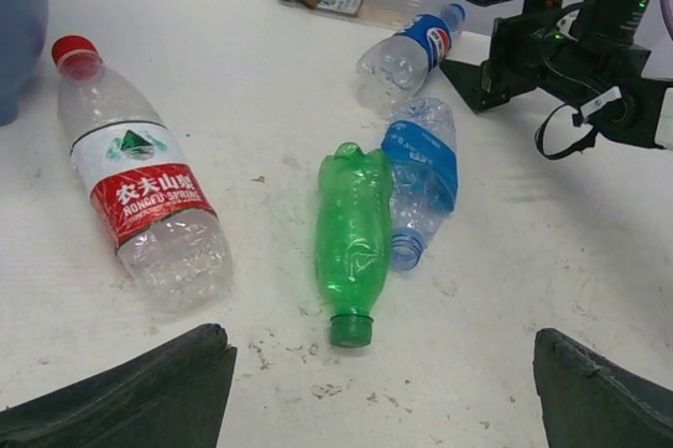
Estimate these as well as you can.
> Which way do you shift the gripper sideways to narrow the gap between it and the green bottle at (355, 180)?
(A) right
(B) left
B
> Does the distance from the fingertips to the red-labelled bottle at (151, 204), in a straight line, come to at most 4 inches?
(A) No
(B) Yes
A
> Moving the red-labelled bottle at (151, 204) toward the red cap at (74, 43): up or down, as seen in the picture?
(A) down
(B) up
B
